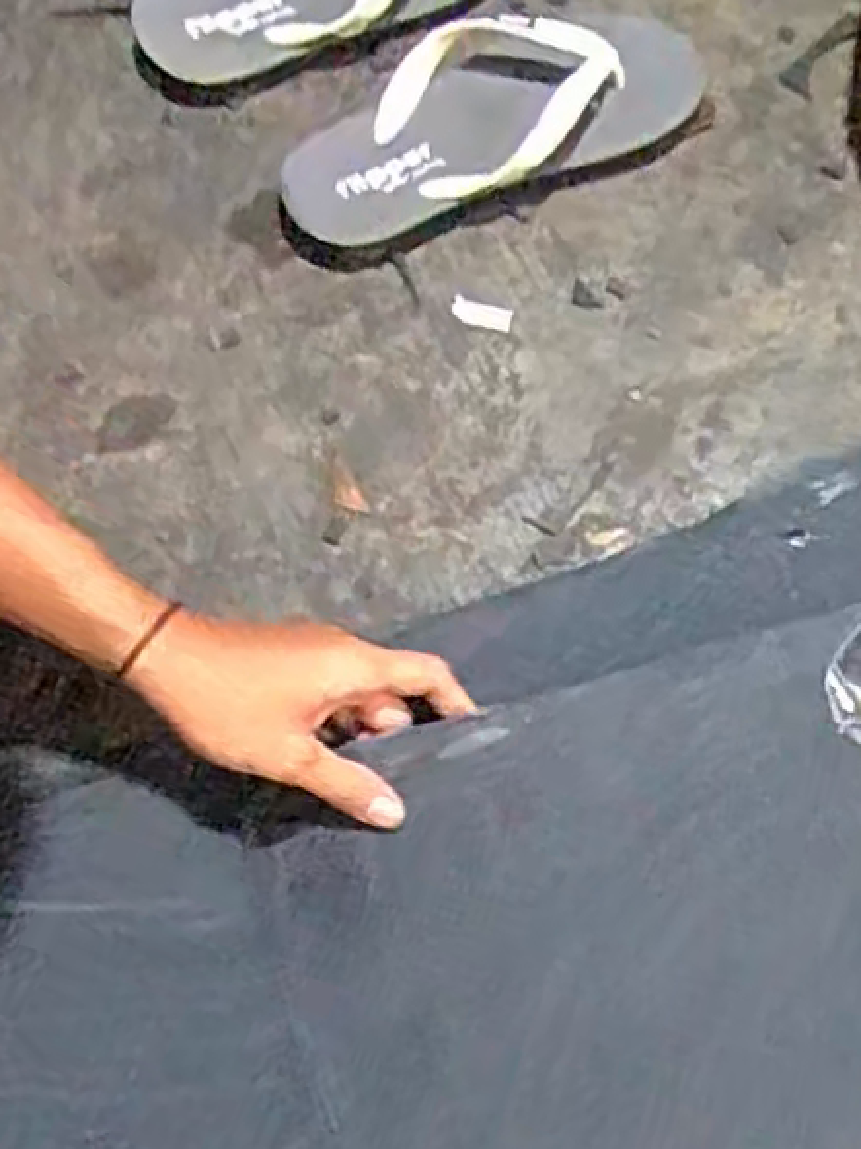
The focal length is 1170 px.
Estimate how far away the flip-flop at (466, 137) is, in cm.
66.9
